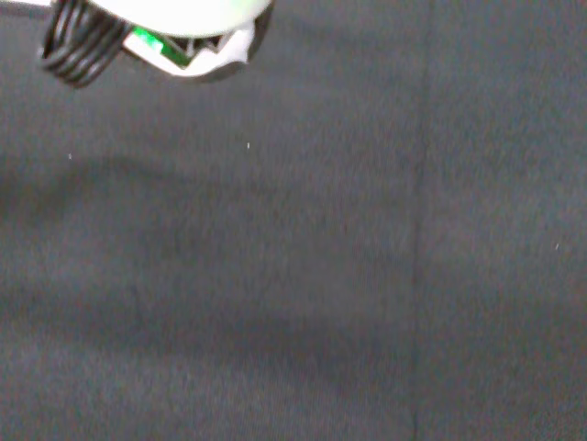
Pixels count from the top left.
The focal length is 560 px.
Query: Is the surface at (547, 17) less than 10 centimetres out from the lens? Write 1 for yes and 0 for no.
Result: 0
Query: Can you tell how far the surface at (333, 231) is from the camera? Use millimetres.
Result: 192 millimetres.
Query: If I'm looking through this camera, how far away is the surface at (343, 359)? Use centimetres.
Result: 17.0 centimetres.
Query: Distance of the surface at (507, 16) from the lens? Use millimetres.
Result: 249 millimetres.
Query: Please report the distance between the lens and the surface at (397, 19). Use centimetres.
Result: 24.7 centimetres.
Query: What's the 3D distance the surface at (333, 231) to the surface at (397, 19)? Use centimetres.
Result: 11.1 centimetres.
